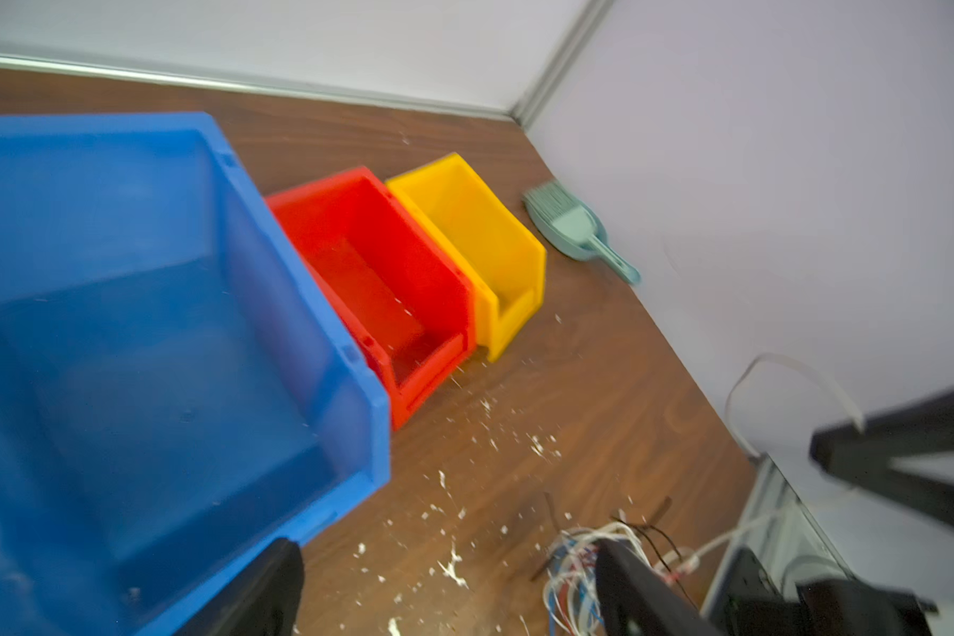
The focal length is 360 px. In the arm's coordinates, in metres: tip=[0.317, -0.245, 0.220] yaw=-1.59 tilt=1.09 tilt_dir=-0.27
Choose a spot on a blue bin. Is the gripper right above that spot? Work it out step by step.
Blue bin: at (96, 329)
Spot straight below the gripper: (316, 572)
Offset right in the image ≈ -0.173 m
Offset up in the image ≈ 0.132 m
Image right, in the arm's axes = (cos(yaw), sin(yaw)) = (cos(-1.59), sin(-1.59)) = (-0.019, -1.000)
Image up, in the arm's axes = (-sin(yaw), cos(yaw)) = (1.000, -0.019)
Move = offset right × image right + offset up × image up = -0.173 × (-0.019, -1.000) + 0.132 × (1.000, -0.019) = (0.135, 0.170) m
New position = tip + move = (0.317, -0.245) + (0.135, 0.170) = (0.452, -0.075) m
Distance to move = √(0.135² + 0.170²) = 0.217 m
Lined up (within 0.02 m)? 0.217 ≥ 0.02, so no
